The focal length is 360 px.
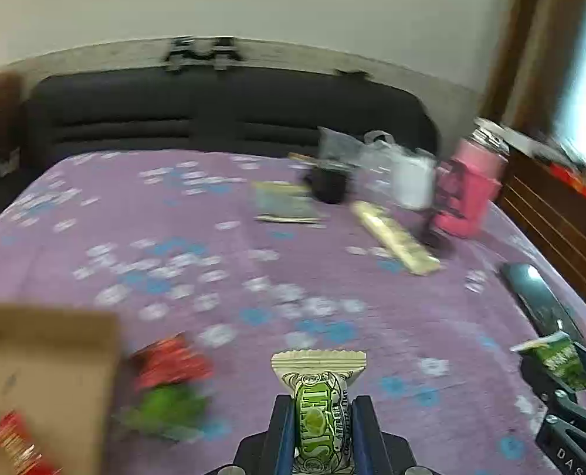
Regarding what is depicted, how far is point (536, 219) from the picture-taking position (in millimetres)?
1076

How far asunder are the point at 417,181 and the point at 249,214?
0.26 metres

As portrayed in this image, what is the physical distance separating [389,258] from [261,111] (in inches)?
44.04

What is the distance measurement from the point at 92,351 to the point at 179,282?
0.11 m

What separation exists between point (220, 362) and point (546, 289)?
43.7cm

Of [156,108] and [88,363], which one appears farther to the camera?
[156,108]

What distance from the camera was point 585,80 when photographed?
1066 millimetres

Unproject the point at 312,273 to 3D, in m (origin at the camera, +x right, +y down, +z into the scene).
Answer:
(0.021, 0.038, 0.378)

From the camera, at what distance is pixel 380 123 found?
4.895 ft

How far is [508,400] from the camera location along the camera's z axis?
0.26m

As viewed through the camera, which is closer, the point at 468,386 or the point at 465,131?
the point at 468,386

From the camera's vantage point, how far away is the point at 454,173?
46.0cm

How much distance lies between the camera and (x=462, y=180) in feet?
1.52

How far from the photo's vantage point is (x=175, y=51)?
51.66 inches

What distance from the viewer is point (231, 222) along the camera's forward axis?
452 mm

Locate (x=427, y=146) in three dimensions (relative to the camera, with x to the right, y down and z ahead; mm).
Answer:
(604, -442, 1559)

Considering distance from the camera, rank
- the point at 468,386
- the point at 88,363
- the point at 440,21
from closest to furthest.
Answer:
1. the point at 88,363
2. the point at 468,386
3. the point at 440,21

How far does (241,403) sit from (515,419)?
237 millimetres

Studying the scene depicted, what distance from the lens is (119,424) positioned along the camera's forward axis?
0.20 m

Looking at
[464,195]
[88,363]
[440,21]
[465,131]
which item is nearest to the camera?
[88,363]

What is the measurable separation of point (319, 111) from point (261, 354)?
1.32 metres

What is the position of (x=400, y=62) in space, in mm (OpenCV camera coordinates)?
(494, -881, 1564)

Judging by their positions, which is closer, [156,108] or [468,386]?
[468,386]
